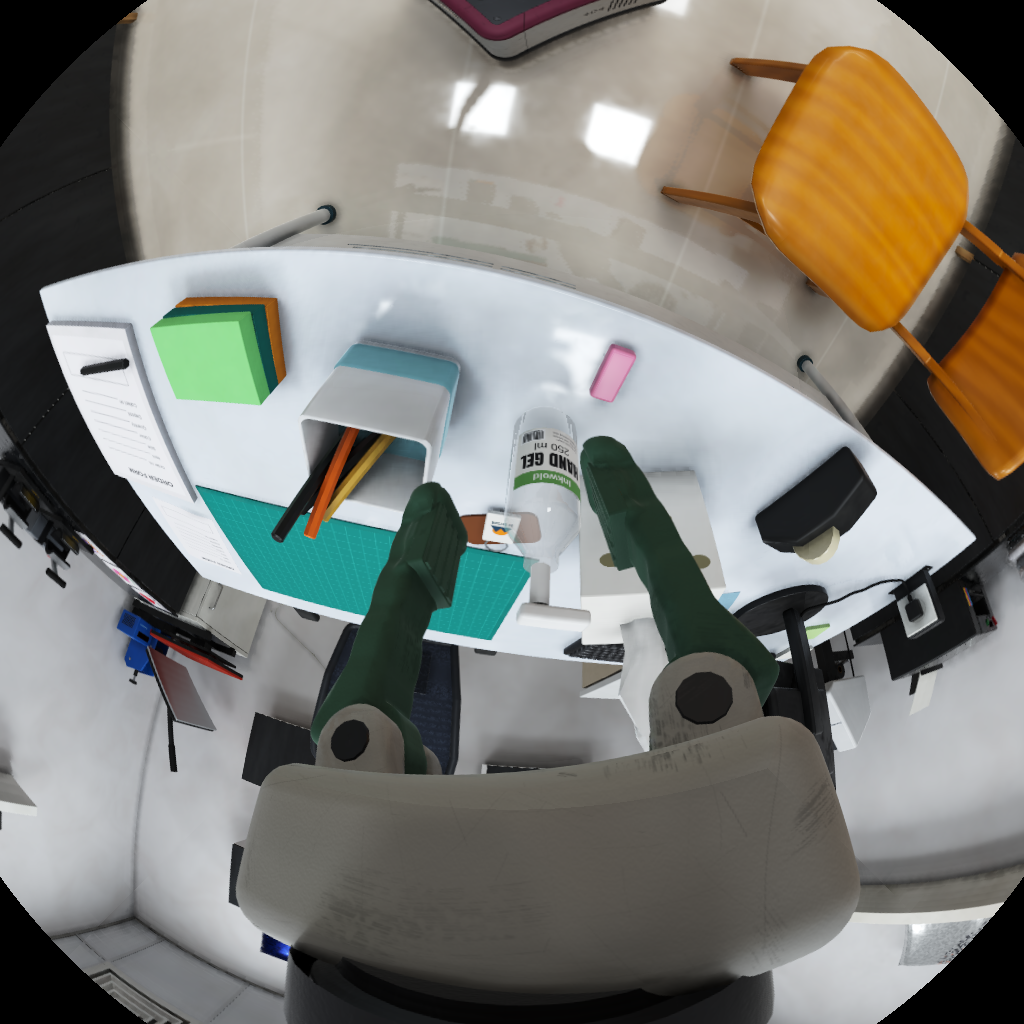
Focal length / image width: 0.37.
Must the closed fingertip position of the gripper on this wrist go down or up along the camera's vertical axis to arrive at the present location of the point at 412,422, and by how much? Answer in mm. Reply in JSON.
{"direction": "up", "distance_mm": 46}

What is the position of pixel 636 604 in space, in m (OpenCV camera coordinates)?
(0.097, 0.072, 0.279)

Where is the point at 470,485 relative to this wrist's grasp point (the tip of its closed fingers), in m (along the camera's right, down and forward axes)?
(-0.044, -0.021, 0.238)

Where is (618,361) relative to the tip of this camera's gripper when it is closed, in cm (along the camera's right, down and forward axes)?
(7.1, -9.9, 10.6)

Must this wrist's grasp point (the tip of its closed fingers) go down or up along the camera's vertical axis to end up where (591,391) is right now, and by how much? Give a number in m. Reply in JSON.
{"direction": "up", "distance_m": 0.083}

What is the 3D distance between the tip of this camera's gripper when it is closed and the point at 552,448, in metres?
0.13

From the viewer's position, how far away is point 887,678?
877 mm

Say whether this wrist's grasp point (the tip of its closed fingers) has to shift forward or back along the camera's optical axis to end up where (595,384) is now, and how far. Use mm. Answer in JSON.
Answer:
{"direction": "forward", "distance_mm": 124}

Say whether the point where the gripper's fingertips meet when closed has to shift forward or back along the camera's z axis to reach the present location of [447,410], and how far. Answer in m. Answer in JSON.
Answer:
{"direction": "forward", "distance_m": 0.116}

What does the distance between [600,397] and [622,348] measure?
42 mm

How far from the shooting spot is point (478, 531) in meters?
0.43

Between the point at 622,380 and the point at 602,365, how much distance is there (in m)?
0.02

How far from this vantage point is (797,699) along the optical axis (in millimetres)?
434

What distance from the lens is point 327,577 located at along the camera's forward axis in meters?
0.57

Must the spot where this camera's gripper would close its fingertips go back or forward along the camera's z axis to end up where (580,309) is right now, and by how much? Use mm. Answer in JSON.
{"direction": "forward", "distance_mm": 89}

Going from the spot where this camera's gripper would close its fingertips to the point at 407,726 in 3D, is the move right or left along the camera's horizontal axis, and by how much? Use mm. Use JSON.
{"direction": "left", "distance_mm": 25}

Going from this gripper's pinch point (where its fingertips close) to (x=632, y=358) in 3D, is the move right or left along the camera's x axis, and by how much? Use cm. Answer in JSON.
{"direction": "right", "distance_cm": 8.0}

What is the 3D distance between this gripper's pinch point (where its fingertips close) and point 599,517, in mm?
30

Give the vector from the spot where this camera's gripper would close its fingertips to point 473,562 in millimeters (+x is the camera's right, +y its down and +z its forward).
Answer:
(-53, 71, 351)

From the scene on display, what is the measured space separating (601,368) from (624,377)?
1.8cm
